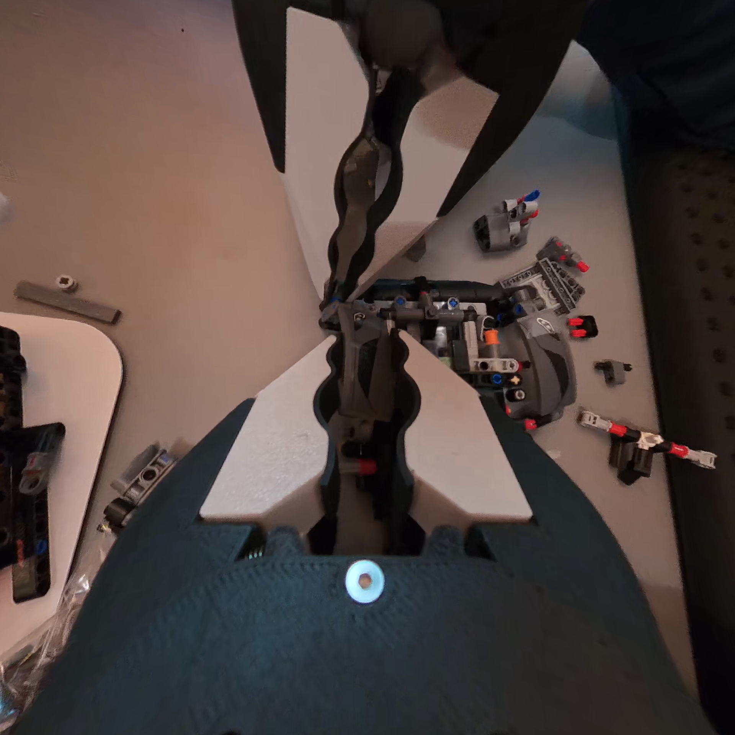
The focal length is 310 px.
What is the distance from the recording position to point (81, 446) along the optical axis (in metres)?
0.15

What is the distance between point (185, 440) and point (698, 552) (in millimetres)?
298

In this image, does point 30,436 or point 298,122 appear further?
point 30,436

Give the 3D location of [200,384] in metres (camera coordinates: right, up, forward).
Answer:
(-0.089, -0.009, 0.164)

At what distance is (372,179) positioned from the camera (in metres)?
0.21

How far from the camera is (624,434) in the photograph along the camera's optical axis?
7.32 inches

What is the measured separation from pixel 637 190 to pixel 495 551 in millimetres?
317

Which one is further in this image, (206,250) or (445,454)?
(206,250)

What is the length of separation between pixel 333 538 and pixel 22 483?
135 mm

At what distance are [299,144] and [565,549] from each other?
13.3cm

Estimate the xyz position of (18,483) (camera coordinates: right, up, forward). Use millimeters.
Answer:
(-152, -50, 134)

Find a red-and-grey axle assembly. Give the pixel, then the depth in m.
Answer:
[646, 443], 0.182 m

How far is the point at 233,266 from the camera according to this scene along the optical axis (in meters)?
0.18

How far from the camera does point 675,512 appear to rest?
0.639ft

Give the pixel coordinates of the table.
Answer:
(179, 179)

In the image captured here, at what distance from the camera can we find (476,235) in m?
0.21

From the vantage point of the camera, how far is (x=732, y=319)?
0.688ft

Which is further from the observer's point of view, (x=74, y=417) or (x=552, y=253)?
(x=552, y=253)

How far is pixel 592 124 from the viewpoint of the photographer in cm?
26.0
